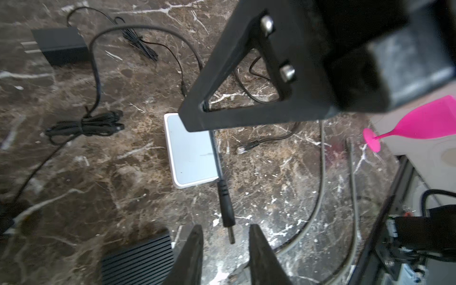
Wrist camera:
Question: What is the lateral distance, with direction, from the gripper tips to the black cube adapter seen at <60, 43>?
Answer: Roughly 21.4 cm to the left for the black cube adapter seen at <60, 43>.

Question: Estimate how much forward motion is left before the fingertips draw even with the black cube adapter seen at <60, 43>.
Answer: Something like 18.4 cm.

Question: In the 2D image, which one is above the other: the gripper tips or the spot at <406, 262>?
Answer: In the 2D image, the gripper tips are above the spot at <406, 262>.

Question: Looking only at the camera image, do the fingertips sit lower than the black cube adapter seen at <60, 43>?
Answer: Yes.

